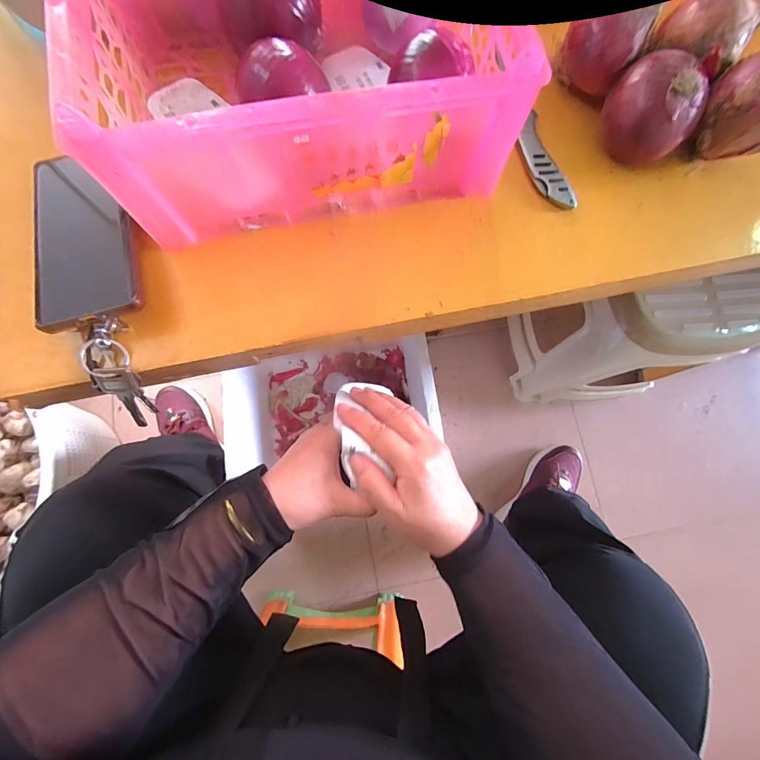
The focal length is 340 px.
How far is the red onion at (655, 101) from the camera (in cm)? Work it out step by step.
Endpoints: (655, 51), (655, 162)
Actual size ≈ 9.5 cm
Size in the image = 162 − 51 = 111 px
Depth = focal length × actual size / size in the image = 340 × 9.5 / 111 = 29.1 cm
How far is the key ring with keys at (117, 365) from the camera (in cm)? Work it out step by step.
Endpoints: (95, 318), (141, 427)
Actual size ≈ 9.4 cm
Size in the image = √((141 − 95)² + (427 − 318)²) = 118 px
Depth = focal length × actual size / size in the image = 340 × 9.4 / 118 = 27.1 cm
